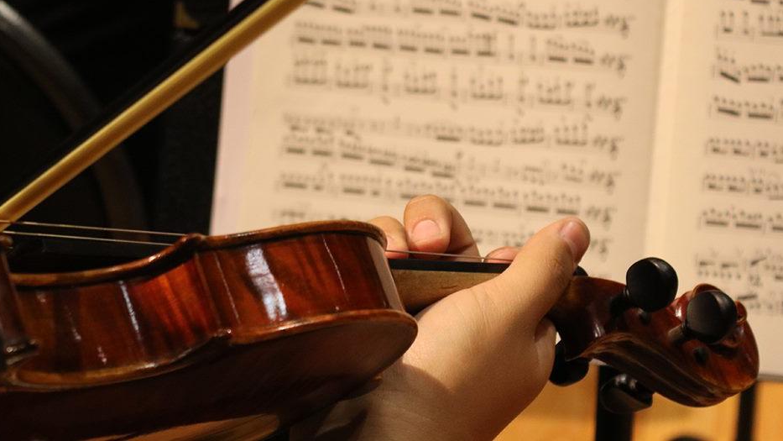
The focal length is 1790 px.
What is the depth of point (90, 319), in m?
0.62
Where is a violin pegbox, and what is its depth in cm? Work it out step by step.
Position in the image: (655, 338)
Edges: (550, 312), (757, 361)
Size in the image = √((757 − 550)² + (361 − 312)²) = 213 px
Real size ≈ 8.7 cm
Distance from the camera = focal length × real size / size in the image = 1790 × 8.7 / 213 = 73.1 cm
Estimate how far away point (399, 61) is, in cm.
107.8
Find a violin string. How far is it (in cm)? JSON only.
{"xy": [136, 232], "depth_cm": 69.7}
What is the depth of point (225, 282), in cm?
63.3
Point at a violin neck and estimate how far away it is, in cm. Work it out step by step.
Position in the image: (437, 279)
Edges: (396, 285), (505, 269)
Size in the image = √((505 − 396)² + (285 − 269)²) = 110 px
Real size ≈ 4.4 cm
Distance from the camera = focal length × real size / size in the image = 1790 × 4.4 / 110 = 71.6 cm
